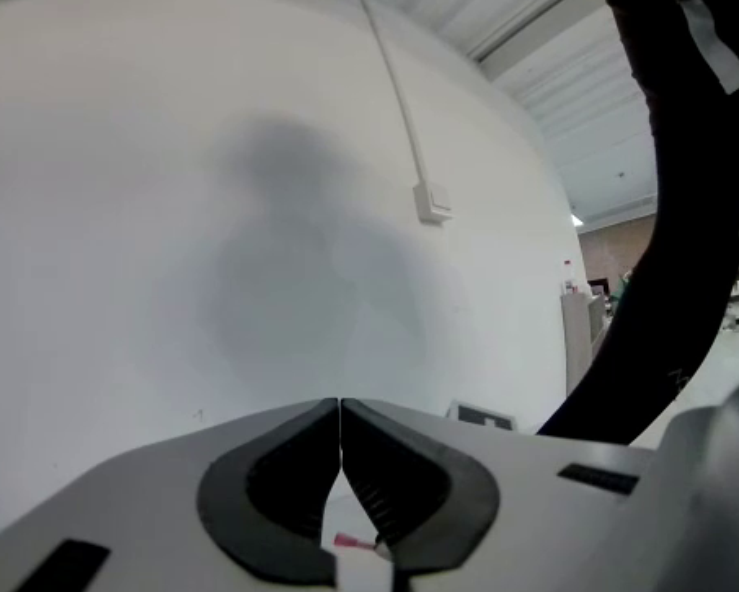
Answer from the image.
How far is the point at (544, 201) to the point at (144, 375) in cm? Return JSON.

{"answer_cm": 194.0}

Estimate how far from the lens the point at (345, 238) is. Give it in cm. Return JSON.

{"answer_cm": 45.3}

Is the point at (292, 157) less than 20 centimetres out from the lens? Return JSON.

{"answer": false}

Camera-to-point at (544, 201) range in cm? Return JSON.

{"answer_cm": 136.0}

